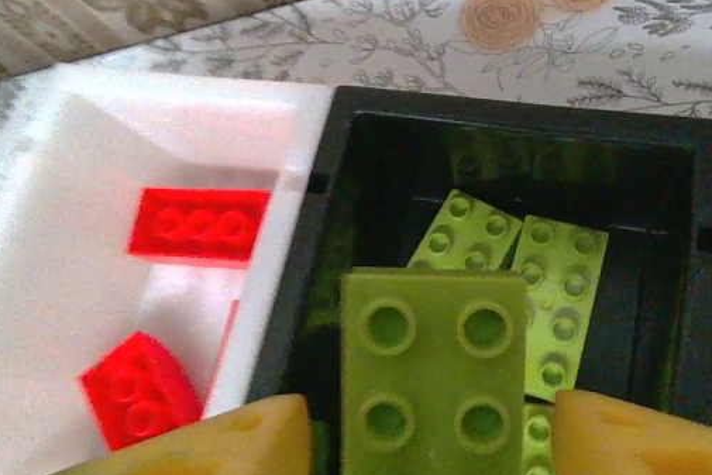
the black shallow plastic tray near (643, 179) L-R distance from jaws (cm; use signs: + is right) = +6.7
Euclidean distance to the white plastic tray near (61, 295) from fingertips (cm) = 19.3
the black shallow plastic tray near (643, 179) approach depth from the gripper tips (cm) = 8.6
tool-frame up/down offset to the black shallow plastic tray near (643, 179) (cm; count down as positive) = -0.9
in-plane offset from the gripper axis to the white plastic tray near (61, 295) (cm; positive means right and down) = (-14.6, +5.1)
